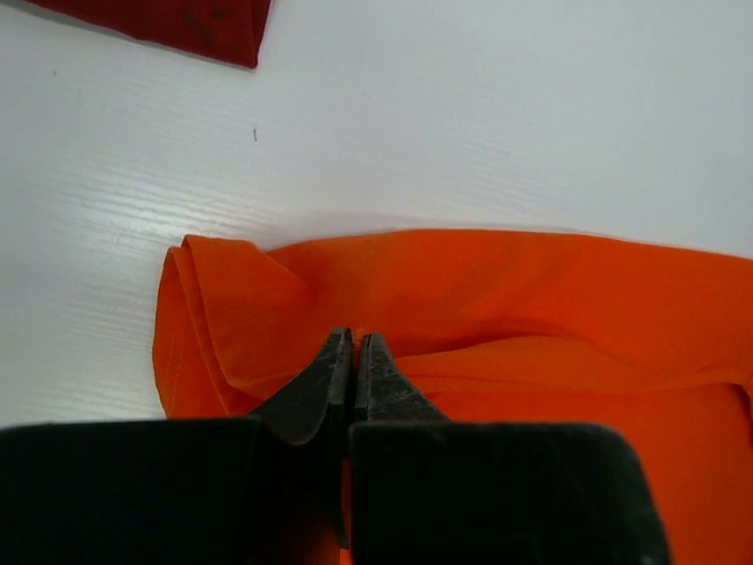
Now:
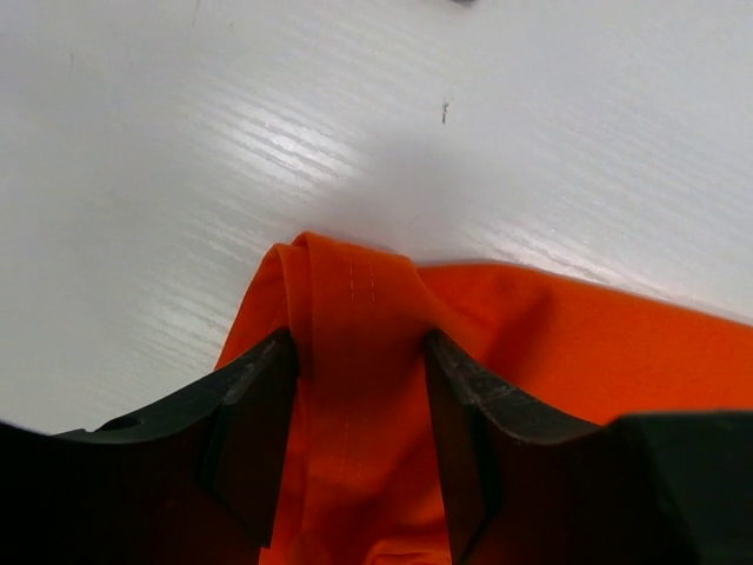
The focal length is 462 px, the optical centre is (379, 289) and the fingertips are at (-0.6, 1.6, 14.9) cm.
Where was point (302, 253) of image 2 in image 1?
[188, 252]
